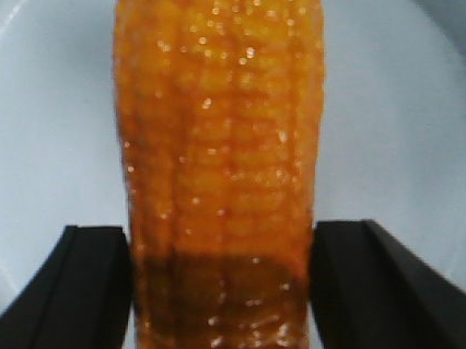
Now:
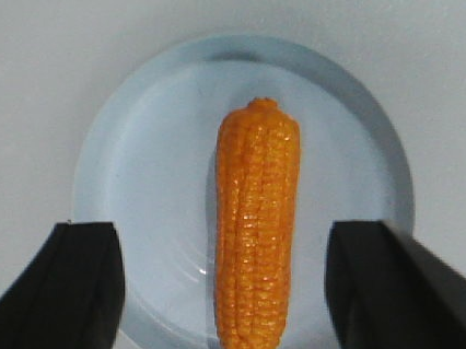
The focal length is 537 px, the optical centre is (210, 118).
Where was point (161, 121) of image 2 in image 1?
[52, 39]
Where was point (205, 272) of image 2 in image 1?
hidden
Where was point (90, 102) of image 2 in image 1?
out of view
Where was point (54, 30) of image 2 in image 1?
out of view
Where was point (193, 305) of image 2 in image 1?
hidden
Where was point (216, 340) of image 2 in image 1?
out of view
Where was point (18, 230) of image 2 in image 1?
out of view
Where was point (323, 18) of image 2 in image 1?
out of view
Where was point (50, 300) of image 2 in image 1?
on the gripper
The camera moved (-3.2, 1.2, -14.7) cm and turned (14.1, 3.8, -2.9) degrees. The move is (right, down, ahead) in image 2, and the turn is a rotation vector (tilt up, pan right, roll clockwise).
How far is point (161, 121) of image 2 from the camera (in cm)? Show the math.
Match in image 1: (52, 39)
Lens distortion: small
With the camera's turn undone = (52, 39) rotated by (-14.1, -3.8, 2.9) degrees = (15, 163)
Shift in x = 15 - 161 = -146 px
Pixels from centre = 15 - 210 = -195 px
Depth = (focal length × move right - pixels from centre × move ahead) / shift = (537 × (-3.2) - (-195) × (-14.7)) / (-146) = (-1718.4 - 2866.5) / (-146) = -4584.9 / (-146) = 31.4 cm
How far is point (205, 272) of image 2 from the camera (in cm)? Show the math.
Match in image 1: hidden, so can't triangulate
Depth ≈ 30.3 cm
